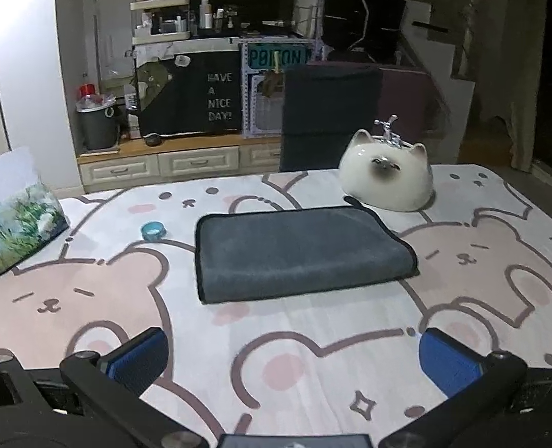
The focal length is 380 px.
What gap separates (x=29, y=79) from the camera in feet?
5.607

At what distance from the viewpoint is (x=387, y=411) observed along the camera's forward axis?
1.129 ft

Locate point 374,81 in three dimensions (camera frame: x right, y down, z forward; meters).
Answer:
(0.370, -0.545, 1.343)

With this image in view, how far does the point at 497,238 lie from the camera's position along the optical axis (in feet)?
1.974

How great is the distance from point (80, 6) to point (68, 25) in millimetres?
264

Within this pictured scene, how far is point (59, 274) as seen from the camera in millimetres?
502

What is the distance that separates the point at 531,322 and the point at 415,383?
0.220 metres

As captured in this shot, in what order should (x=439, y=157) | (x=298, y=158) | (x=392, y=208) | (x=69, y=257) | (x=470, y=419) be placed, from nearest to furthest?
1. (x=470, y=419)
2. (x=69, y=257)
3. (x=392, y=208)
4. (x=298, y=158)
5. (x=439, y=157)

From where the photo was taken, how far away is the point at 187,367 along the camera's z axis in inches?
15.32

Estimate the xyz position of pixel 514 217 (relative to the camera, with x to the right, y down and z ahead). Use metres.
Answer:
(0.480, -0.018, 0.663)

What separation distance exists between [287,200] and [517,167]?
2842mm

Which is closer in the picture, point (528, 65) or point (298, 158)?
point (298, 158)

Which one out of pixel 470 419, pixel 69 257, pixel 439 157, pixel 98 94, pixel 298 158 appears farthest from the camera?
pixel 439 157

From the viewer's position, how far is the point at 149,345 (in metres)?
0.124

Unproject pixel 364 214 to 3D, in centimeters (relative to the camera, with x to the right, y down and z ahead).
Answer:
(15.0, -1.7, 63.5)

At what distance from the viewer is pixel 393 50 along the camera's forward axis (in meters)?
2.043

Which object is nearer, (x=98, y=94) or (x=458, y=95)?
(x=98, y=94)

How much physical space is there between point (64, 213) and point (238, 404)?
50.5 centimetres

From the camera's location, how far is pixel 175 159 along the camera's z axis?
220.9cm

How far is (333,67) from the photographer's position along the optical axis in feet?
4.278

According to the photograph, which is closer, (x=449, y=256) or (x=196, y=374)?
(x=196, y=374)

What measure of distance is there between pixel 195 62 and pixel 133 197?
5.227 feet

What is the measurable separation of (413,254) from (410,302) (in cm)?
7.1
